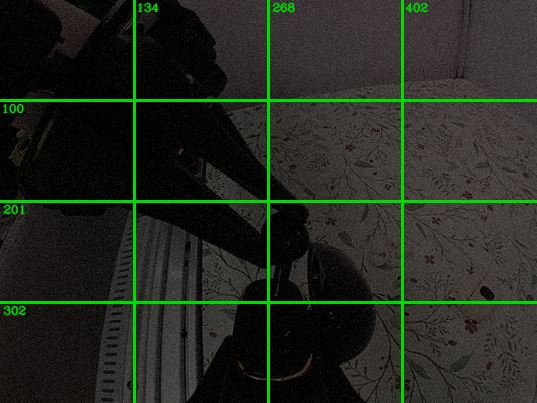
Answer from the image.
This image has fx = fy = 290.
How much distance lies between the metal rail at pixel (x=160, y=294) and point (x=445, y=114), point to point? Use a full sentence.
Going straight from the metal rail at pixel (x=160, y=294) to point (x=445, y=114) covers 60.2 cm.
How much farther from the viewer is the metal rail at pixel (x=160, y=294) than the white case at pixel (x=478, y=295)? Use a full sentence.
The metal rail at pixel (x=160, y=294) is more remote from the camera than the white case at pixel (x=478, y=295) by 9.5 cm.
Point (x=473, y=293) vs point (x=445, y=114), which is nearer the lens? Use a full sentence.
Weighing point (x=473, y=293) against point (x=445, y=114) for camera distance, the nearer is point (x=473, y=293).
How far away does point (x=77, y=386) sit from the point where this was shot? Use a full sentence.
From where the picture was taken, point (x=77, y=386) is about 23.4 cm away.
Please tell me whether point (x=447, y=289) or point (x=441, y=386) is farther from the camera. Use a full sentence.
Out of point (x=447, y=289) and point (x=441, y=386), the one further from the camera is point (x=447, y=289).
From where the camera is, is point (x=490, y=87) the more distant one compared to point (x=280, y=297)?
yes
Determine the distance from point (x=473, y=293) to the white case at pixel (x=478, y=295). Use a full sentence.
The distance from point (x=473, y=293) to the white case at pixel (x=478, y=295) is 0.7 cm.
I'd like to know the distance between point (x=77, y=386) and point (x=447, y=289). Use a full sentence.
Point (x=447, y=289) lies at a distance from point (x=77, y=386) of about 43.7 cm.
